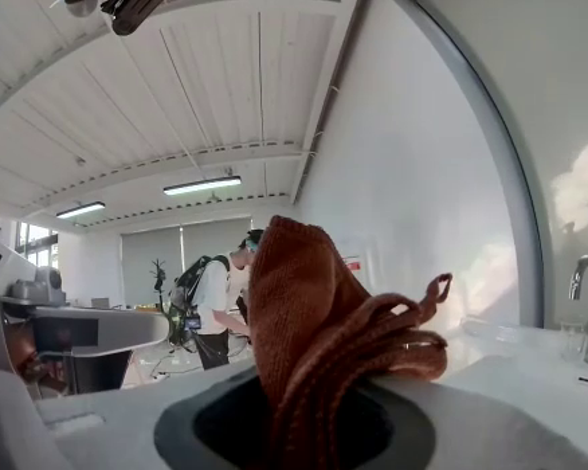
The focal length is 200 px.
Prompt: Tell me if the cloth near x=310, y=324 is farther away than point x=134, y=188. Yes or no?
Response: no

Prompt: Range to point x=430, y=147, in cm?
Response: about 83.4 centimetres

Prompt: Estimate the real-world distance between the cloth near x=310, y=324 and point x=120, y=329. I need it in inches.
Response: about 5.3 inches

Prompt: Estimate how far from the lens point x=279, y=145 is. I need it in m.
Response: about 2.917 metres

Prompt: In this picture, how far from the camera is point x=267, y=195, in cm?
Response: about 436.9 centimetres

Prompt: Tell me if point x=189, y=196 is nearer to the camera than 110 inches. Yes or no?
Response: no

